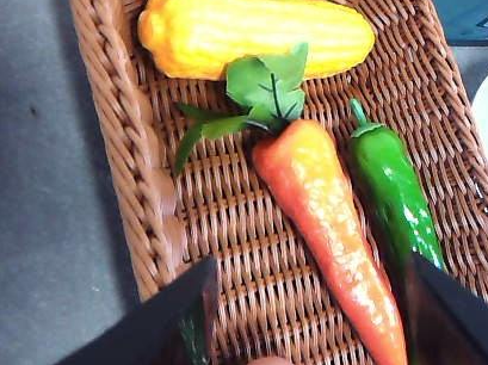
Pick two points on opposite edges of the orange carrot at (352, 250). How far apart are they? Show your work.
Physical size ≈ 12.4 cm
Edge pixels: (281, 134), (403, 332)
Apparent size = √((403 − 281)² + (332 − 134)²) = 233 px
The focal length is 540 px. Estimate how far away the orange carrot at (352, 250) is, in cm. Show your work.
Distance = focal length × physical size ÷ apparent size = 540 × 12.4 ÷ 233 = 28.7 cm
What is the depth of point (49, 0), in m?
0.272
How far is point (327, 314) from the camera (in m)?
0.287
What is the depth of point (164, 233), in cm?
20.5
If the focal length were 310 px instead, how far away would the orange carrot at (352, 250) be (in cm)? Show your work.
Distance = focal length × physical size ÷ apparent size = 310 × 12.4 ÷ 233 = 16.5 cm
